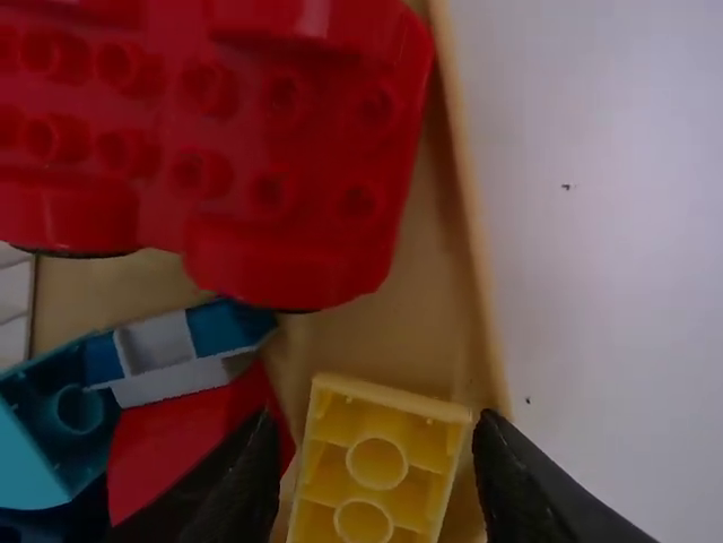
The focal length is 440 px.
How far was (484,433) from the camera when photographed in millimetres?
88

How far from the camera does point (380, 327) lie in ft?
0.353

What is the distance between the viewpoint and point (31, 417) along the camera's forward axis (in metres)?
0.095

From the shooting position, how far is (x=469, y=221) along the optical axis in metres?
0.090

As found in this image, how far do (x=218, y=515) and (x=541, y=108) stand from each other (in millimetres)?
96

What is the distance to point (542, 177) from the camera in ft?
0.316

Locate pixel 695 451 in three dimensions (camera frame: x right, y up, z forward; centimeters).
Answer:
(7.7, -4.2, 10.4)

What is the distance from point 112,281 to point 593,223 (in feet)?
0.394

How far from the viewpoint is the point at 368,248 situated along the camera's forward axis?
82mm

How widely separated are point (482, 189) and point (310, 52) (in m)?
0.048

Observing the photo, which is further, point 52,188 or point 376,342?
point 376,342

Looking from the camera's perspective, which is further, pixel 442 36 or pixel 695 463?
pixel 695 463

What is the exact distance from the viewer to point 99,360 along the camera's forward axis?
104 mm

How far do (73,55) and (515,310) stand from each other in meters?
0.106

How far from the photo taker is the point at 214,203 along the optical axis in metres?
0.084

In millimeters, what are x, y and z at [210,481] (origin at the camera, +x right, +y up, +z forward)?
(-23, -30, 64)

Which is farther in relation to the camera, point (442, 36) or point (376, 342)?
point (376, 342)

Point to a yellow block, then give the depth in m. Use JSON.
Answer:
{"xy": [379, 466], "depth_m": 0.096}
